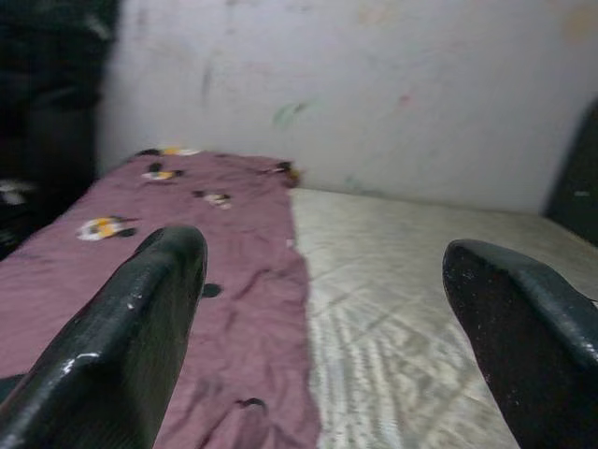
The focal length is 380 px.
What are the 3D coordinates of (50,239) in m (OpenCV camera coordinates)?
(-0.572, 0.042, 0.869)

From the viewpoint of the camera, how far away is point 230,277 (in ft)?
2.65

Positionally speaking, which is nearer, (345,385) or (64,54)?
(345,385)

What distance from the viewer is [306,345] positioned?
2.110 feet

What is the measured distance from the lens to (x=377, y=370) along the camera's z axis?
64.4 cm

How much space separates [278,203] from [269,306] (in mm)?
568

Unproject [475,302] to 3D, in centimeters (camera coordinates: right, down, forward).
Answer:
(4.0, 1.9, 8.7)

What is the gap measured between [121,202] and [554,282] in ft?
3.70

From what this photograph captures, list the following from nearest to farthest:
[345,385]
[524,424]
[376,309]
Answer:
[524,424]
[345,385]
[376,309]

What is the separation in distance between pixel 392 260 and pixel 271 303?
42.8cm

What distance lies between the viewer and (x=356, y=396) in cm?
58.7

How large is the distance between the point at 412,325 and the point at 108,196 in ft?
2.89

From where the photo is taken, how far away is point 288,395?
52.2 cm

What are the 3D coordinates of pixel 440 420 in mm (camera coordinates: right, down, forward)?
(211, 298, 566)

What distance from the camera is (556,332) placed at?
0.199 ft

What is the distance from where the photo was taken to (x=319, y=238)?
3.583 feet

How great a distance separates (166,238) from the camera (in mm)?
89

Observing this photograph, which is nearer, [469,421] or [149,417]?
[149,417]

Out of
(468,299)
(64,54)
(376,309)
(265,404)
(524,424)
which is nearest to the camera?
(524,424)

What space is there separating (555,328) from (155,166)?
4.471 ft

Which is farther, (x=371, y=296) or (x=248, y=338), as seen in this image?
(x=371, y=296)

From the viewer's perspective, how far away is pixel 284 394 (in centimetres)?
52.3

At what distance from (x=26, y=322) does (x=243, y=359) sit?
1.190 feet
